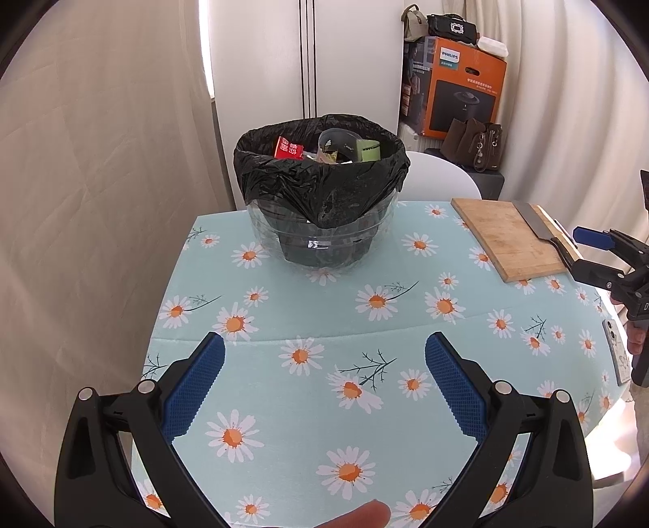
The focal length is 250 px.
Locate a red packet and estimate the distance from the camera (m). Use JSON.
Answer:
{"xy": [289, 148], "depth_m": 0.406}

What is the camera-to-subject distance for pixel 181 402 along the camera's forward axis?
67 mm

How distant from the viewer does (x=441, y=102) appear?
89.3 centimetres

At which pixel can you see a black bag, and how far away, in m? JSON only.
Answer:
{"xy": [321, 195], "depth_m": 0.257}

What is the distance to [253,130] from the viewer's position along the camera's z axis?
0.352 m

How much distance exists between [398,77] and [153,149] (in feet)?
3.983

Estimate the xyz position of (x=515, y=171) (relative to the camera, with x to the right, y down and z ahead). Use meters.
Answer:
(0.938, -0.455, 0.896)

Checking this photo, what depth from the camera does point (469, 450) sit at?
0.193 m

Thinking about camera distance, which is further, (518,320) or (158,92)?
(158,92)

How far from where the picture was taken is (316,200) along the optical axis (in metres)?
0.260

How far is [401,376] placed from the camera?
0.893ft

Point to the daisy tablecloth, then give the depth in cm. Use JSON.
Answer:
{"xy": [325, 325], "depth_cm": 32.6}

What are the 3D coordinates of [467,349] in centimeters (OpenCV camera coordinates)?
(19.8, 11.8, 28.9)

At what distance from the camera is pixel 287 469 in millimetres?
197

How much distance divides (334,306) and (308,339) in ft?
0.206

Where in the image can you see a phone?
(619, 351)

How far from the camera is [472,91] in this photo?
2.703 feet

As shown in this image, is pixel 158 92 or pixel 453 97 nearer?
pixel 158 92

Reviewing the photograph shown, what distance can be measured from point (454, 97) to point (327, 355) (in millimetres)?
1226

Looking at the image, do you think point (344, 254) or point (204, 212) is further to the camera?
point (204, 212)

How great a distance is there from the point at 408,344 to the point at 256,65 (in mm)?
1340
